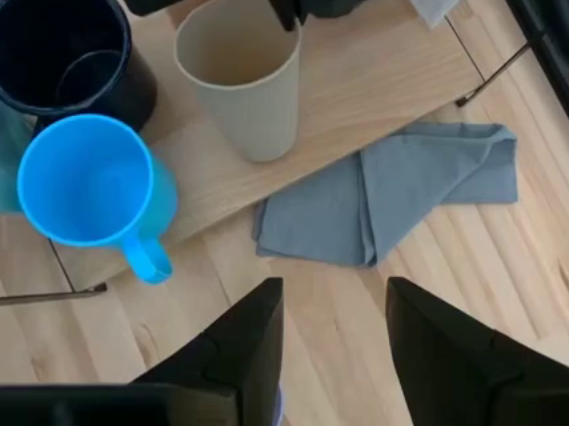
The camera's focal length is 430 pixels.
- measured depth of the pale shelf at pixel (343,104): 38.7 cm
- measured depth of pixel (321,44): 39.6 cm
- measured depth of pixel (216,181): 37.7 cm
